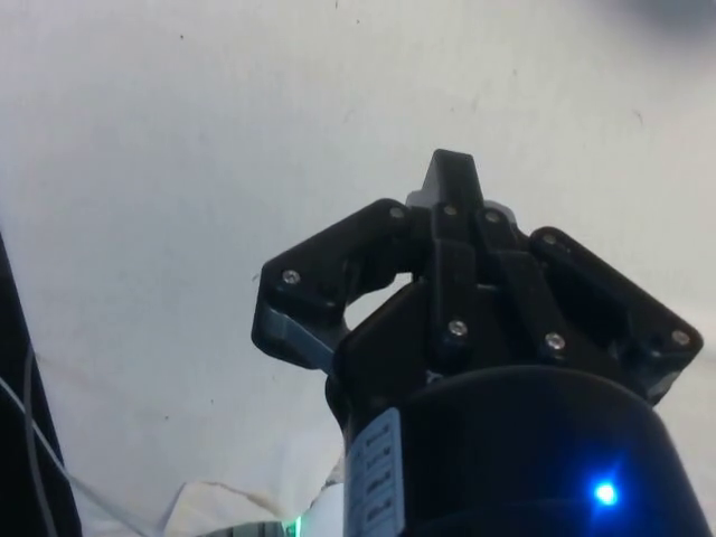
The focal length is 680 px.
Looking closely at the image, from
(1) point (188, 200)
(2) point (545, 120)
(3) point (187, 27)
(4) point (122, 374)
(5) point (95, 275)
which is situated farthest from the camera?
(4) point (122, 374)

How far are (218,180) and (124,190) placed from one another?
0.263 feet

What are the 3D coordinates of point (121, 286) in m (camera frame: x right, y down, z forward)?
(-0.221, 0.006, 0.632)

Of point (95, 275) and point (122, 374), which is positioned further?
point (122, 374)

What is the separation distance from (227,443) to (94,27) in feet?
1.459

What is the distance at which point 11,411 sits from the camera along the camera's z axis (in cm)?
77.7

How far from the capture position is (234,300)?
2.103 feet

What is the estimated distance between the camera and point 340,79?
521 mm

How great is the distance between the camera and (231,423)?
735mm

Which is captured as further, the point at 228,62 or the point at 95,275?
the point at 95,275

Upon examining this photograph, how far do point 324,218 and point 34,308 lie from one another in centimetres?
29.3

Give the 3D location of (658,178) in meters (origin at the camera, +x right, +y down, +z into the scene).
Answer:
(0.248, -0.085, 0.570)

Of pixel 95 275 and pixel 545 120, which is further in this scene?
pixel 95 275

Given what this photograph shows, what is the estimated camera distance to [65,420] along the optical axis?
73.0 centimetres

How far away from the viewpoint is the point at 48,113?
537 mm

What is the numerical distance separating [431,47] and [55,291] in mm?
402

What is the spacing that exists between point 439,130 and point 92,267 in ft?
1.093

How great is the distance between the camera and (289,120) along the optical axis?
539mm

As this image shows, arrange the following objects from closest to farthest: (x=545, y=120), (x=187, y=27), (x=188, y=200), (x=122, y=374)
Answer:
(x=187, y=27) < (x=545, y=120) < (x=188, y=200) < (x=122, y=374)

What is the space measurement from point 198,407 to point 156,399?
44 mm

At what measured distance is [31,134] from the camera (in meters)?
0.547

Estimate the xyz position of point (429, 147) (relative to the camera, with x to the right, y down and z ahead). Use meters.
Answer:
(0.056, -0.108, 0.553)

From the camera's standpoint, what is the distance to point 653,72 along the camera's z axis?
0.518 meters
